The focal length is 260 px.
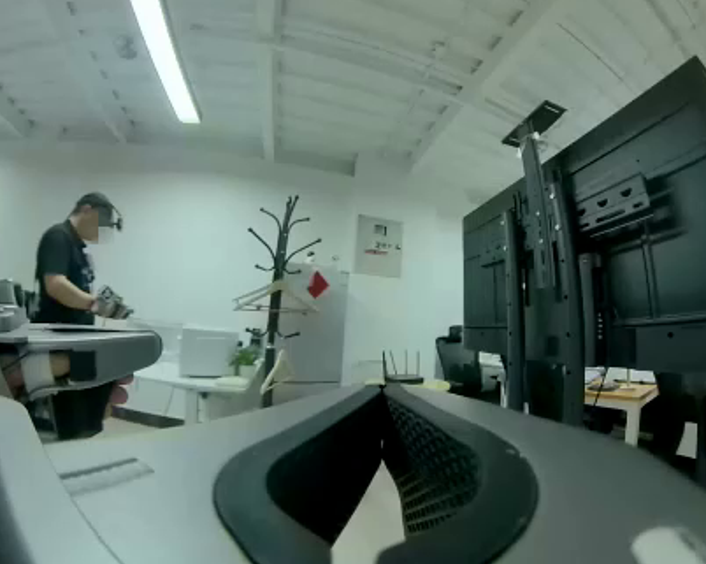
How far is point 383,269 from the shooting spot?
8.075 ft

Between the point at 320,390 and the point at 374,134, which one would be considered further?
the point at 374,134

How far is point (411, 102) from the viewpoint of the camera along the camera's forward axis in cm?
189.1

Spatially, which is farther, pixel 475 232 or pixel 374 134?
pixel 374 134

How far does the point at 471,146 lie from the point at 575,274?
2367 millimetres

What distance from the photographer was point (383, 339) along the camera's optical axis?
2.36m

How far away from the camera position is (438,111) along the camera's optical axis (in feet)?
6.36

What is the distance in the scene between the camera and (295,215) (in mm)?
2529

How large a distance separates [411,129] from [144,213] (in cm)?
272.5

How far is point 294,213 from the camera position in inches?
99.71

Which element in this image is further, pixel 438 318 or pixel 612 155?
pixel 438 318

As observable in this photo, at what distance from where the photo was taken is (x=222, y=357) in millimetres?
1344

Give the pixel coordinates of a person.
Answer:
[83,271]

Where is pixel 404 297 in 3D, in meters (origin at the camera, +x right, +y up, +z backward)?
(0.488, -0.154, -2.467)

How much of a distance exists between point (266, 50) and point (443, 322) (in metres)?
2.69

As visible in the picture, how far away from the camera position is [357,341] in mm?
2304

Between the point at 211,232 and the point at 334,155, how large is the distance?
1529mm

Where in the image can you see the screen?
(643, 253)

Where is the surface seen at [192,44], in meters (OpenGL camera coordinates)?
(-1.248, 1.696, -1.377)
